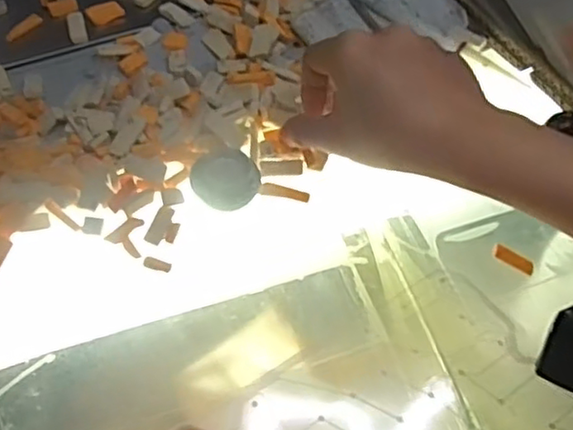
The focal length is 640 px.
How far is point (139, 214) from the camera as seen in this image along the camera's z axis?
33.3cm

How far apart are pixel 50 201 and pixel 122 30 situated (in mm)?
153

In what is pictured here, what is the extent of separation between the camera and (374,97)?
12.25 inches

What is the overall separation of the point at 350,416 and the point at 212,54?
9.59 inches

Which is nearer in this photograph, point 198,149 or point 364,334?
point 364,334

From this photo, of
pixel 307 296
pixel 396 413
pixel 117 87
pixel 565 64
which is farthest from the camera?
pixel 565 64

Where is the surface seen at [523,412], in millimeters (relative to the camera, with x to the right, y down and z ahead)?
(104, 89, 309)

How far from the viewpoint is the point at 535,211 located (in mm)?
285

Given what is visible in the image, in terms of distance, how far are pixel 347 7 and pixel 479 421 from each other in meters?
0.283

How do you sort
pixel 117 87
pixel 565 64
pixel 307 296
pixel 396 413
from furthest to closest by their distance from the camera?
pixel 565 64
pixel 117 87
pixel 307 296
pixel 396 413

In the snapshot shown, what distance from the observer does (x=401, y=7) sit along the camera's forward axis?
457 millimetres

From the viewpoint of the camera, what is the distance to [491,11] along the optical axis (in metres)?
0.453

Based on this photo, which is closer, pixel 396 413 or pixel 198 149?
pixel 396 413

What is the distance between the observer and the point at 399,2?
459mm

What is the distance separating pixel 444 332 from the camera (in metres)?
0.329

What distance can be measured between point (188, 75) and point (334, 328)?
0.181 metres

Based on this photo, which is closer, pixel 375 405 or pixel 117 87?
pixel 375 405

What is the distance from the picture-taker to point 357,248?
1.157 ft

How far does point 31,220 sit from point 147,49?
15.1 cm

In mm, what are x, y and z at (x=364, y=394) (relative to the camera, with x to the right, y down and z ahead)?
(34, 82, 304)

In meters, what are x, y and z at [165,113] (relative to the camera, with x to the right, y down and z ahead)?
(-0.071, -0.059, 0.364)

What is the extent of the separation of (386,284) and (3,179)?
212 millimetres

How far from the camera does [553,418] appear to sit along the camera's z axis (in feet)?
1.010
